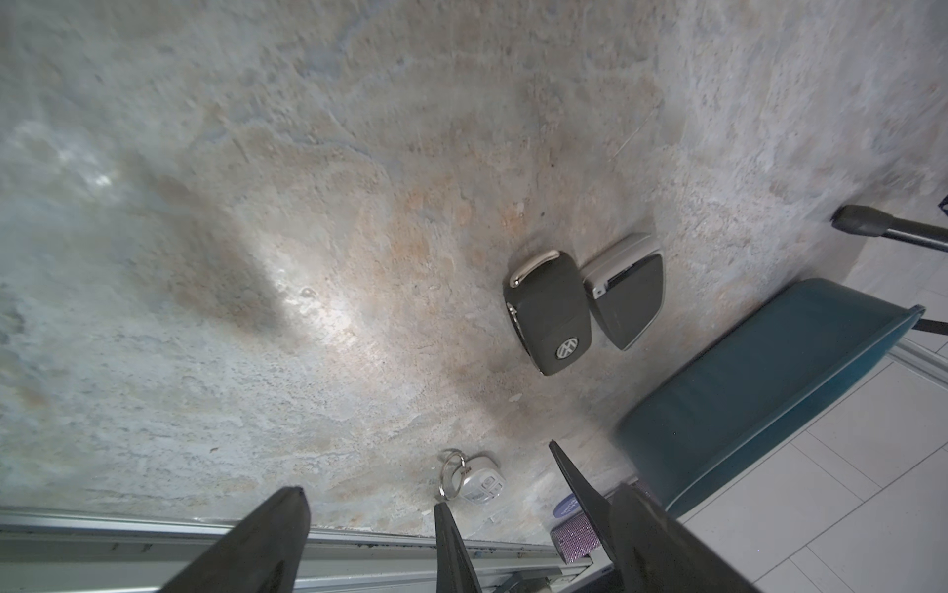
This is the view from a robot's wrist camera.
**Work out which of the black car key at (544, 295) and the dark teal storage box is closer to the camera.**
the black car key

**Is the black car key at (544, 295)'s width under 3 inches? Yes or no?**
yes

